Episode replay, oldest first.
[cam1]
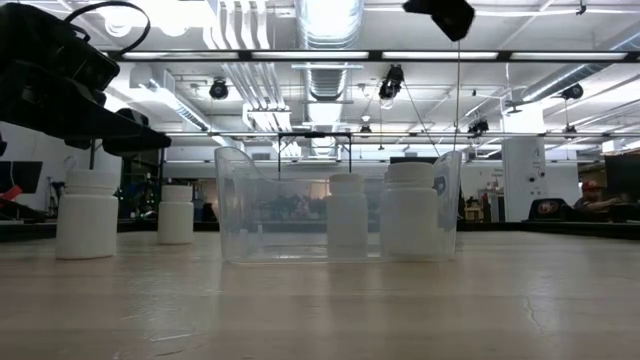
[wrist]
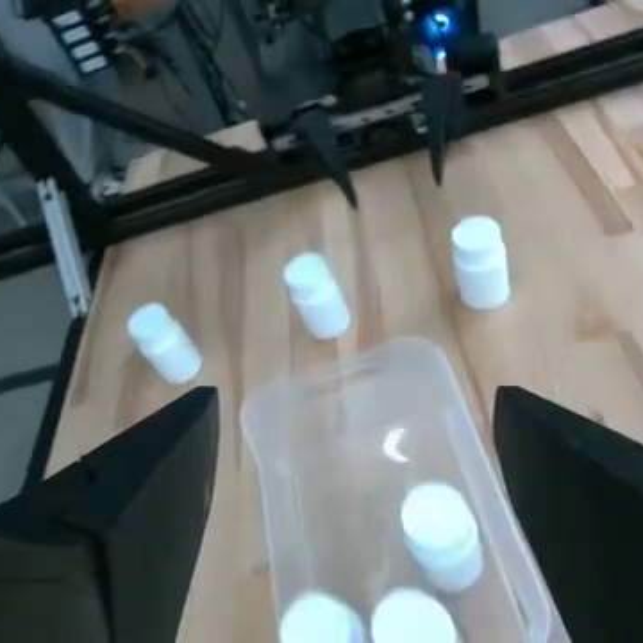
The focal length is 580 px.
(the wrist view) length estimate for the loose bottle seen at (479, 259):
77 mm
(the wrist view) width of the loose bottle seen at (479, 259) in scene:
40 mm
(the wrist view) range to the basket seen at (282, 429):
454 mm
